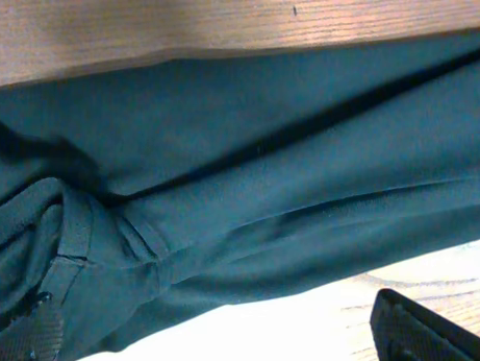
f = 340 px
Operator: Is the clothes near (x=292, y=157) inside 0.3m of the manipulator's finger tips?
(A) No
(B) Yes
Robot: B
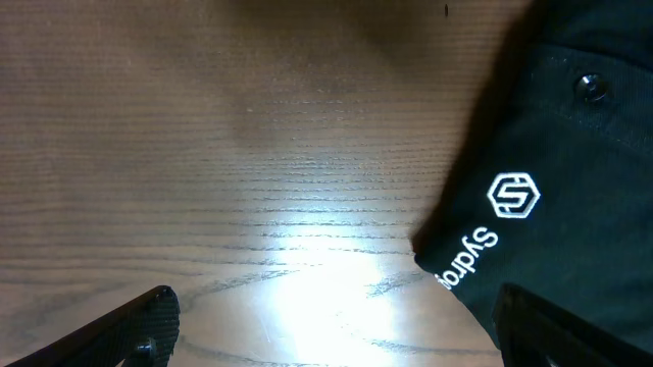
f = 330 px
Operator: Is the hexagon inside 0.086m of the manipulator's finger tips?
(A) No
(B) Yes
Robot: A
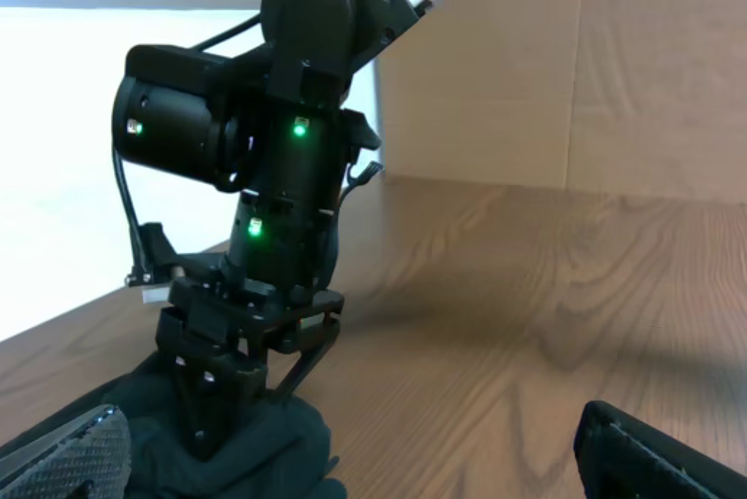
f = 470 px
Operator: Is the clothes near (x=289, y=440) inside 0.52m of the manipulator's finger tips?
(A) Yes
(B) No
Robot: A
